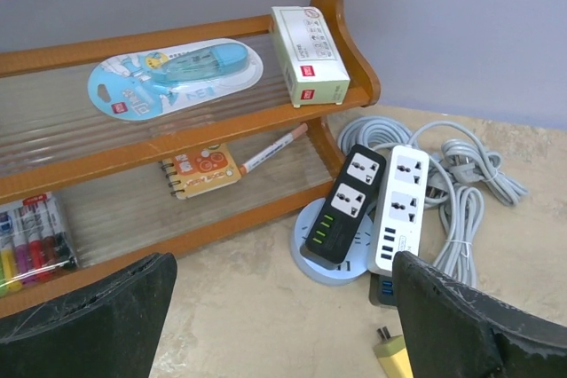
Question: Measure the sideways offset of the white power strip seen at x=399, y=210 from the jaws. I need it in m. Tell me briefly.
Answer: 0.123 m right or so.

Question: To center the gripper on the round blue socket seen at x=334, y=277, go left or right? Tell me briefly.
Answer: Hmm, right.

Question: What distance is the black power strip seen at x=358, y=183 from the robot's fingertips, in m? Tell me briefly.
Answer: Something like 0.331 m.

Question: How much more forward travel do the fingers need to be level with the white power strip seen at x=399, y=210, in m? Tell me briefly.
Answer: 0.210 m from the fingertips.

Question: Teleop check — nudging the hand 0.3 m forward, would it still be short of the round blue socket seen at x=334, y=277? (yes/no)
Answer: No.

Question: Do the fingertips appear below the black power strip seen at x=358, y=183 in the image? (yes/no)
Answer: Yes.

